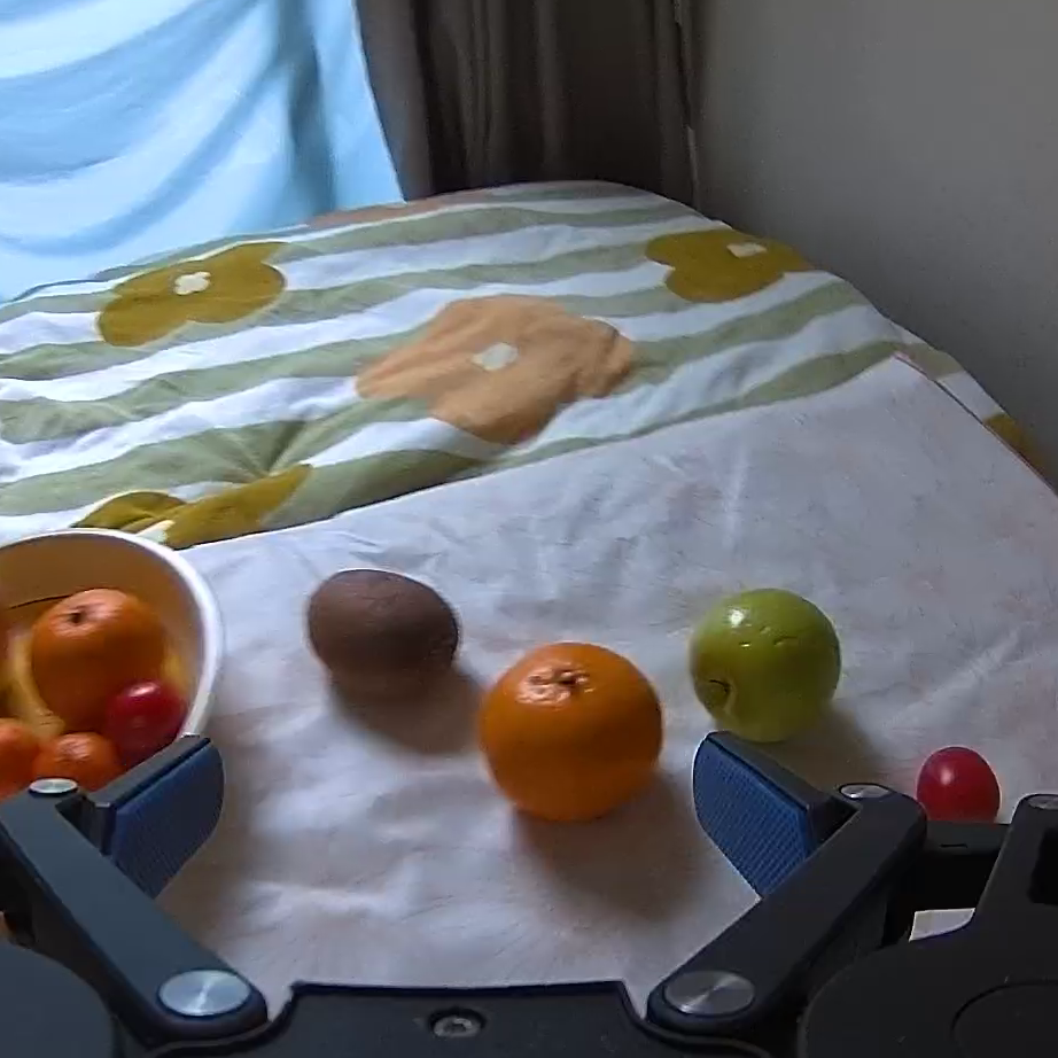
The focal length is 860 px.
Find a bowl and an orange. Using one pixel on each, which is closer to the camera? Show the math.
Bowl: at (201, 612), depth ≈ 32.0 cm
Orange: at (570, 729), depth ≈ 25.8 cm
Compare the depths: 25.8 < 32.0
Closer to the camera: orange
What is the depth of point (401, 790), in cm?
29.2
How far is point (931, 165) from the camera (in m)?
0.884
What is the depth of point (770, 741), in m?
0.280
